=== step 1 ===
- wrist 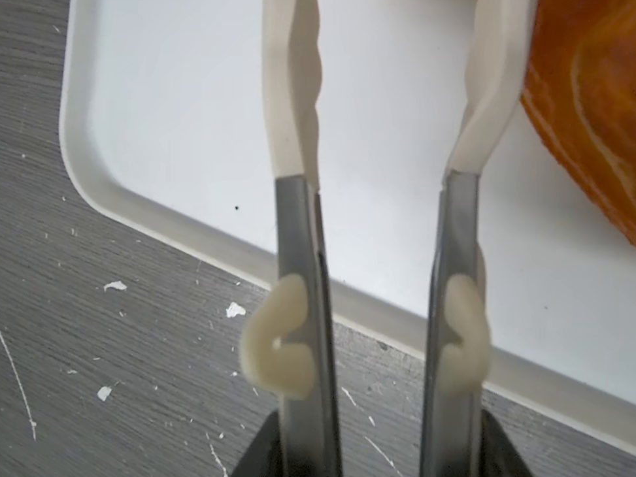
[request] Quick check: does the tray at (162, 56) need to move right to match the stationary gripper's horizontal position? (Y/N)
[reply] Y.
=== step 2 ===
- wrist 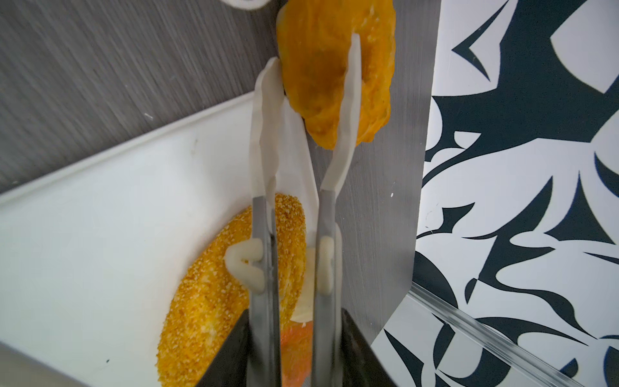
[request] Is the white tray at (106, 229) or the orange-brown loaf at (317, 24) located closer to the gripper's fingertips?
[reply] The white tray.
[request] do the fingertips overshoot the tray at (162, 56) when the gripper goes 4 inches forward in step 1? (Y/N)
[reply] N.
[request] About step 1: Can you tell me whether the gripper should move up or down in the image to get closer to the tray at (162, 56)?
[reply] Up.
